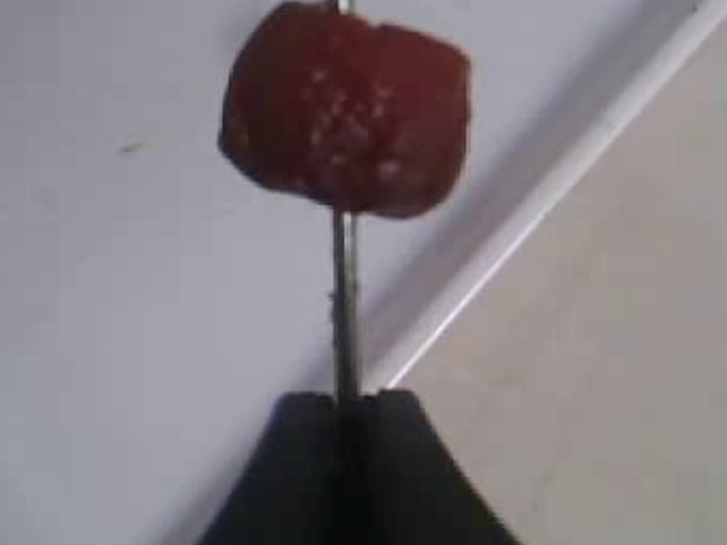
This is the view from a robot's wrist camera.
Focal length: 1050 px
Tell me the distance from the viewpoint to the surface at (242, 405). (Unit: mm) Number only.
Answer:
266
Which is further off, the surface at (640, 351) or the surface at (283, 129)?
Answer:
surface at (640, 351)
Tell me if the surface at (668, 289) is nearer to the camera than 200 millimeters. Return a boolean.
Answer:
False
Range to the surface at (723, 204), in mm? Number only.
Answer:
248
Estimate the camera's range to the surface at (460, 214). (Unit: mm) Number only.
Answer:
260
